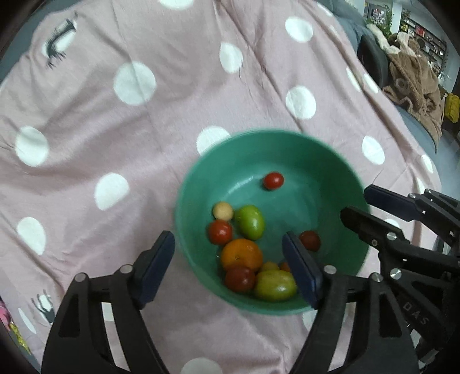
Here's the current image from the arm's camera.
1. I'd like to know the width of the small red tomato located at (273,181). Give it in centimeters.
It measures about 3.4 cm.
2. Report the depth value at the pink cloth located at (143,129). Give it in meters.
Its depth is about 0.256 m.
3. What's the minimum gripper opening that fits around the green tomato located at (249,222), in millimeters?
I'd estimate 34 mm.
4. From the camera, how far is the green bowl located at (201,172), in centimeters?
The green bowl located at (201,172) sits about 19.5 cm away.
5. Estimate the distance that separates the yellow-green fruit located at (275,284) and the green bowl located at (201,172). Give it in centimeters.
Around 14.0 cm.
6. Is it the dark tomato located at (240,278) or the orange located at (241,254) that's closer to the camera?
The dark tomato is closer.
